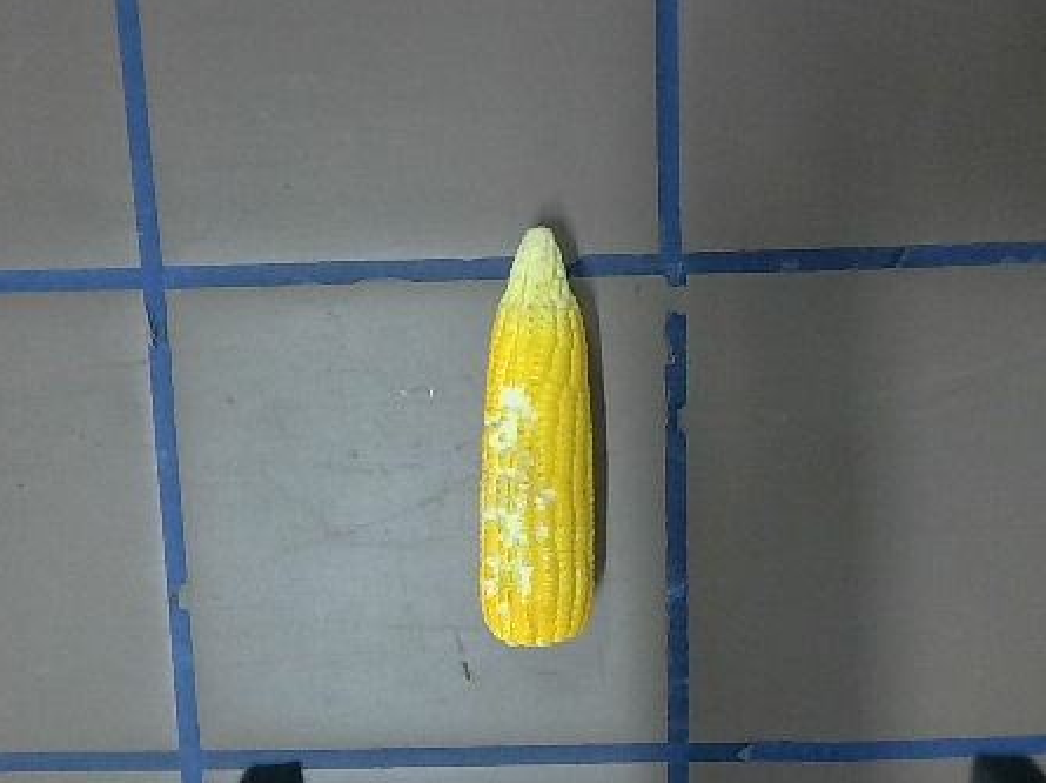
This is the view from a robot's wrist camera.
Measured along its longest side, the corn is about 0.18 m.
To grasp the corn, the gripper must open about 0.05 m.
